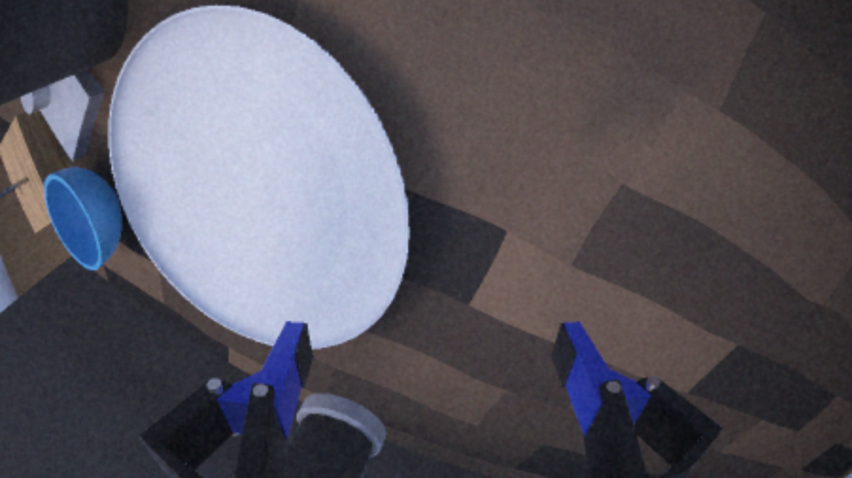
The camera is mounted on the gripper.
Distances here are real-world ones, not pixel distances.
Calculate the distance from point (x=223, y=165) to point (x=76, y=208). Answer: roughly 0.216 meters
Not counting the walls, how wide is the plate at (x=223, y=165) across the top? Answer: roughly 0.248 meters
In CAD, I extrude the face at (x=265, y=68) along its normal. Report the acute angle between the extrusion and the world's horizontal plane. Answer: roughly 79°
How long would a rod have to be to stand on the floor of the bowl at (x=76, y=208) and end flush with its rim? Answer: roughly 0.049 meters
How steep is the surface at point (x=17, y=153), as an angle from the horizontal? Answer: roughly 1°
